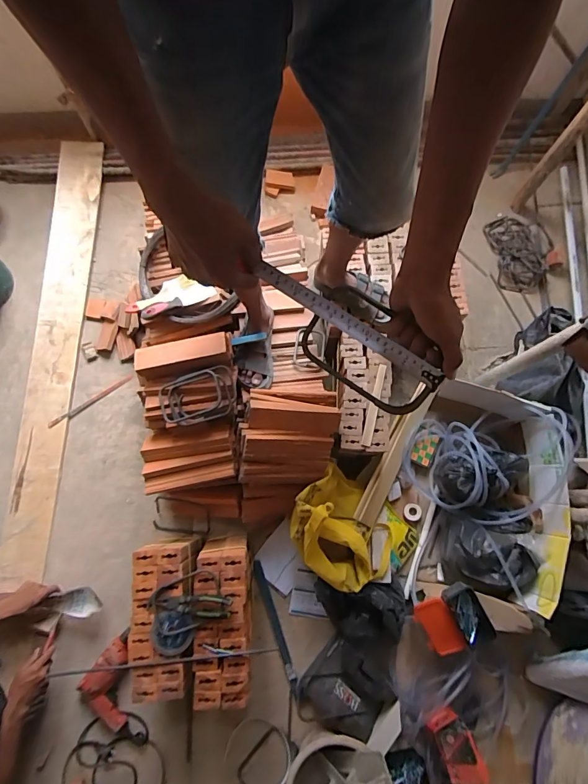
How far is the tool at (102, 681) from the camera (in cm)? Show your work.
Edge pixels: (117, 636), (116, 733)
Real span parallel to the image plane: about 26.6 cm
Span in the image = sqrt((117 - 116)^2 + (733 - 636)^2) = 97 px
Focal length: about 400 px
Distance from the camera = focal length * real span / span in the image = 400 * 26.6 / 97 = 109.7 cm
